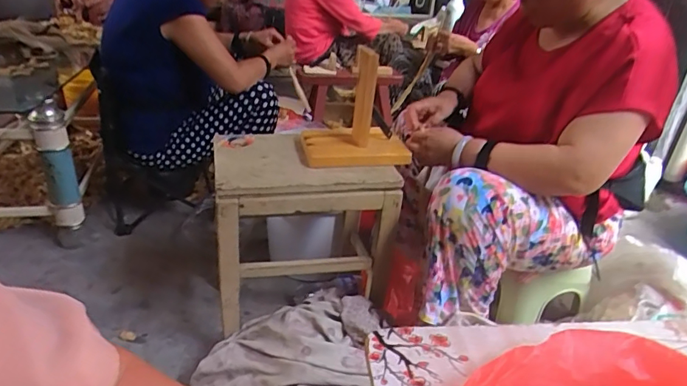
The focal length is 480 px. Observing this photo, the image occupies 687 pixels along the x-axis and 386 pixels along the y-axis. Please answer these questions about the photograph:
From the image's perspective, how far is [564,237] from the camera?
1003mm

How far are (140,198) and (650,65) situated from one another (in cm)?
150.5

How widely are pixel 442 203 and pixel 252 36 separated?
1103 millimetres

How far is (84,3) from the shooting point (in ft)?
7.372

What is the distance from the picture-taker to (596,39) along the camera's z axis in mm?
995

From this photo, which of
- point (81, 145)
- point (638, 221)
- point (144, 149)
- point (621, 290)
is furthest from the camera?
point (638, 221)

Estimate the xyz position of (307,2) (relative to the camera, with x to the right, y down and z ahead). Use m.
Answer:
(-0.195, -1.031, 2.565)

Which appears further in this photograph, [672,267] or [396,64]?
[396,64]

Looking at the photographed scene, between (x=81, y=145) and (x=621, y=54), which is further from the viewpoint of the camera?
(x=81, y=145)

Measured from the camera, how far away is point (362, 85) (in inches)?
39.44

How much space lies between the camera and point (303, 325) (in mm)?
993

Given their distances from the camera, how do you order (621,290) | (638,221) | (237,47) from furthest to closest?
(638,221) > (237,47) > (621,290)

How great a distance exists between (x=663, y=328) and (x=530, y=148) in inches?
18.00

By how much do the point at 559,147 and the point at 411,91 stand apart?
54.09 inches

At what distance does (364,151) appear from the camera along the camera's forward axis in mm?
1005

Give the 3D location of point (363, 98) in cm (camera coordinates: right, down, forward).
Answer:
(4.4, -20.4, 101.8)

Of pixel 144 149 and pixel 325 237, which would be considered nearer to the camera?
pixel 325 237

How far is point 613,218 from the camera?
1.055 meters

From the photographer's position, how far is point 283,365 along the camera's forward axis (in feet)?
3.130

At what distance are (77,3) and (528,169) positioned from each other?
226.6 cm

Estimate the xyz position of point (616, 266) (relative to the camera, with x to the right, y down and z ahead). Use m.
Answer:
(0.708, 0.190, 1.232)

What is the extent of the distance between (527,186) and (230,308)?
66.1 cm

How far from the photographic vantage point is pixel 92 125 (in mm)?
2098
